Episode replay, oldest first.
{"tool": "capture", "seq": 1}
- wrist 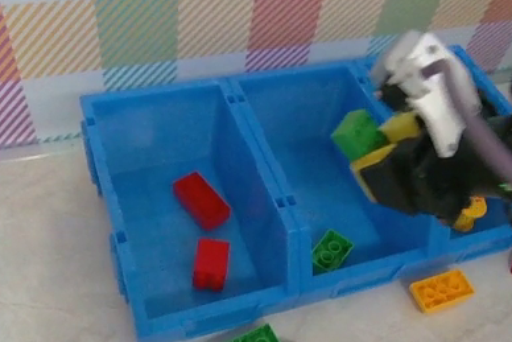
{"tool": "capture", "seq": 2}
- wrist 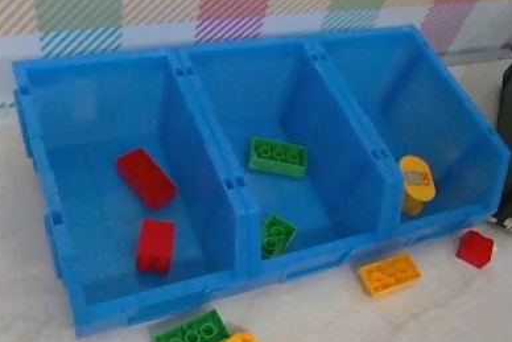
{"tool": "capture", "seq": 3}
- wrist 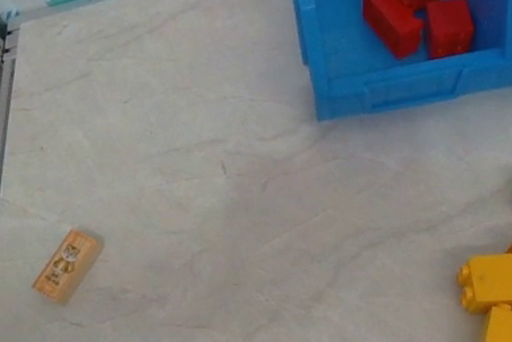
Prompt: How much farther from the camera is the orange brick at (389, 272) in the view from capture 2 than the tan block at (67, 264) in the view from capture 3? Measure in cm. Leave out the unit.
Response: 11.1

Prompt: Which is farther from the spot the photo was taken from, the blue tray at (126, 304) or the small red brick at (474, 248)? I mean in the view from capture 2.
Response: small red brick

